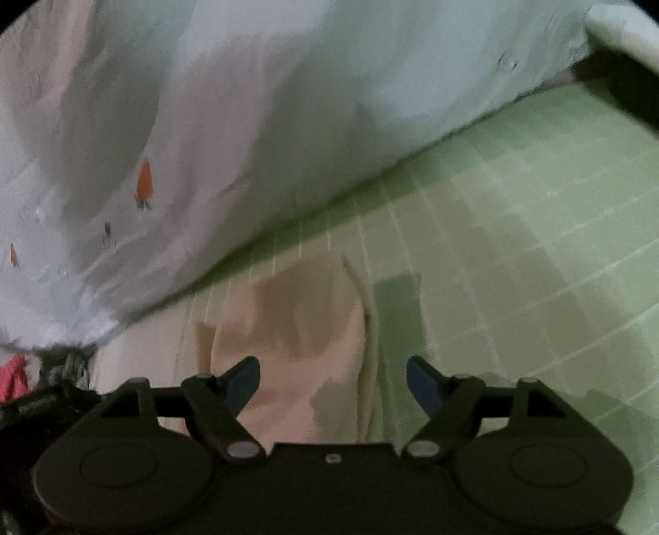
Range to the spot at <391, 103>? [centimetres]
roughly 25.6 centimetres
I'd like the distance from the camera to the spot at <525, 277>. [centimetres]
roughly 20.8 centimetres
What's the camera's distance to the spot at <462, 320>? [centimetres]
roughly 21.9 centimetres
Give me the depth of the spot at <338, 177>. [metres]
roughly 0.322 metres
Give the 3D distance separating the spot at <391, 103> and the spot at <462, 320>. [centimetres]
roughly 20.9 centimetres
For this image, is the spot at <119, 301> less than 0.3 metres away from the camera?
no
